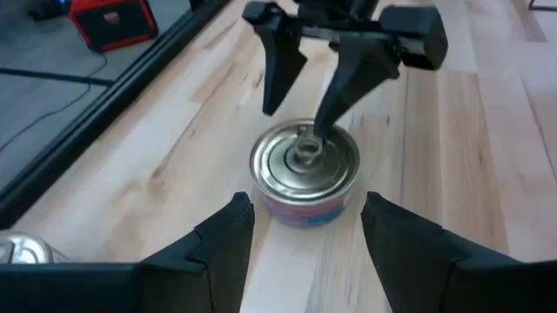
Check whether the round can at <305, 165> measures more than 5 inches from side to side. Answer in JSON.
Answer:
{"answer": false}
I'd like the distance from the camera to the black frame rail at <28, 186>. Report lengths in inches. Answer in JSON.
Answer:
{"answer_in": 10.4}
How far does the camera sit from the round can at <305, 165> in inches? Answer in JSON.
Answer:
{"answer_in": 8.3}
how far is it the round can at <305, 165> to the black frame rail at <28, 186>
Report lengths in inches. Answer in JSON.
Answer:
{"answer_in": 10.4}
